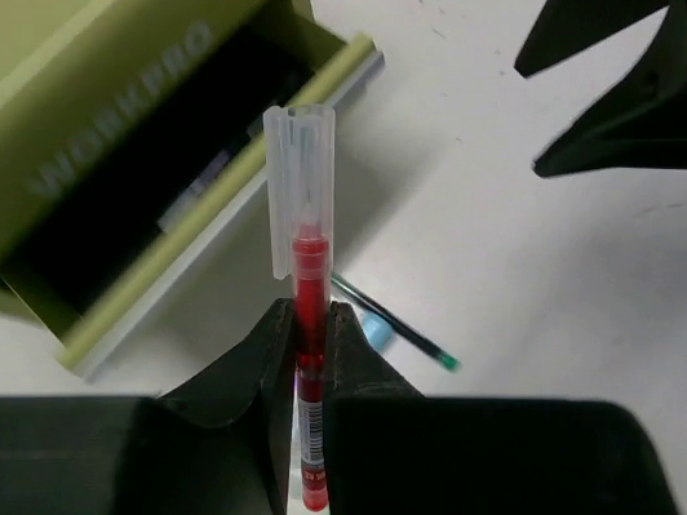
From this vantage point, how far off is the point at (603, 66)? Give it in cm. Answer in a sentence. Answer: The point at (603, 66) has a depth from the camera of 42.2 cm.
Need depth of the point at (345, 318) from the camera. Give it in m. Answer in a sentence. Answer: From where the picture was taken, the point at (345, 318) is about 0.126 m away.
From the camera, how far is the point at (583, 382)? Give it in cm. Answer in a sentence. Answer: The point at (583, 382) has a depth from the camera of 34.9 cm.
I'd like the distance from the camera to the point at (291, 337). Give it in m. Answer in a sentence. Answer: Relative to the camera, the point at (291, 337) sits at a depth of 0.120 m.
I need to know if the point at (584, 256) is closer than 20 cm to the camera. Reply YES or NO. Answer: NO.
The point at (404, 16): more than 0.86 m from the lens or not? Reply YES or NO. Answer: NO.
